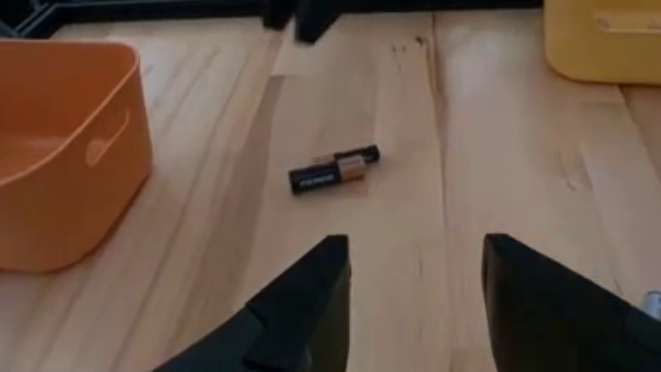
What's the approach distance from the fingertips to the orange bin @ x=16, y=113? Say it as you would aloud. two hundred ninety-four millimetres
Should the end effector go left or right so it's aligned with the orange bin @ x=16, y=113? left
